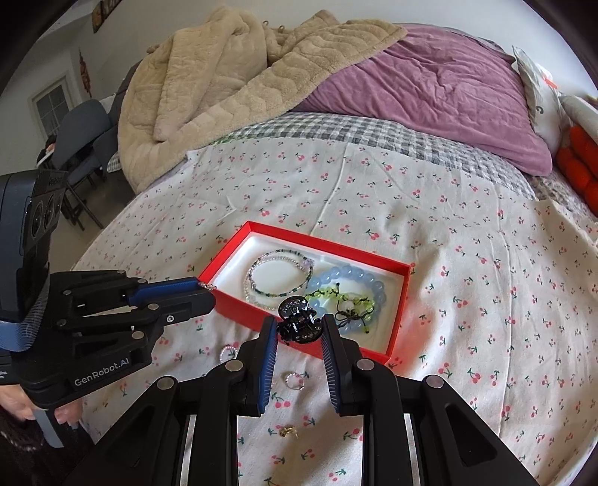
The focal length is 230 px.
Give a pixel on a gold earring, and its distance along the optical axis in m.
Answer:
(287, 431), 0.162 m

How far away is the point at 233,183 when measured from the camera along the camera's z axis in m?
0.371

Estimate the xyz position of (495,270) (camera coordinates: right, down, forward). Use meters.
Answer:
(0.251, 0.010, 0.216)

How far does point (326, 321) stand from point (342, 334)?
7.6 centimetres

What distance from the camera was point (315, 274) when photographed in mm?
216

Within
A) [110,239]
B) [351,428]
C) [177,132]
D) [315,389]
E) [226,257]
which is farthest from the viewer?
[177,132]

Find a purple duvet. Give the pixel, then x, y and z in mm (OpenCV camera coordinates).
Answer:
[430, 86], at (341, -460, 394)

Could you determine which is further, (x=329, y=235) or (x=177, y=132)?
(x=177, y=132)

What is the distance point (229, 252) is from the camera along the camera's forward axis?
0.758 ft

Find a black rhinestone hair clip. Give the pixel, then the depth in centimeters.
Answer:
(297,322), 11.3 centimeters

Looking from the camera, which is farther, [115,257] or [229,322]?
[115,257]

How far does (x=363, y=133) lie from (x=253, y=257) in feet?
1.124

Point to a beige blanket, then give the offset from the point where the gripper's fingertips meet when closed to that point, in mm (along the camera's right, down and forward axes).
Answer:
[232,86], offset (-240, -660, 483)

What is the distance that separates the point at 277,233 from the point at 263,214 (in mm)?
92

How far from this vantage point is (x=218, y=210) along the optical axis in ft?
1.143

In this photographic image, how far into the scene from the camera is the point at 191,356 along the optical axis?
208mm

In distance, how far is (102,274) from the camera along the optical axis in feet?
0.421

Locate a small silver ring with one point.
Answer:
(294, 380)

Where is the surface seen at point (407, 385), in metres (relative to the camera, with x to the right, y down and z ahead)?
(0.037, 0.043, 0.066)

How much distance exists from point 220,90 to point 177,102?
164 mm

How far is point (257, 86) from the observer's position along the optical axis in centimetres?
52.3

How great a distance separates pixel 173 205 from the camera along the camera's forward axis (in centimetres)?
39.3
